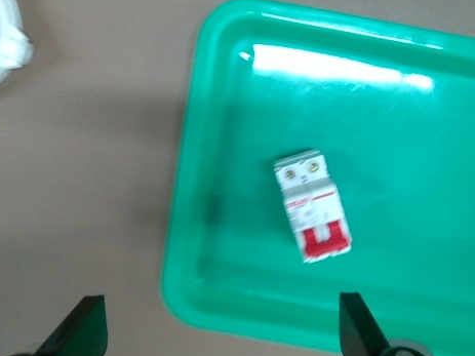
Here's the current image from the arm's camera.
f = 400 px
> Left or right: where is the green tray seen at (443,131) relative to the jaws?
Right.
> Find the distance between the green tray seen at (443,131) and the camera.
32.0 centimetres.
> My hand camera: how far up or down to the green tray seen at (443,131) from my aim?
Up by 6.1 centimetres.
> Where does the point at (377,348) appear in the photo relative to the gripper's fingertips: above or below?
Below.
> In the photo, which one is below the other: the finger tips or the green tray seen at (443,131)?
The finger tips.
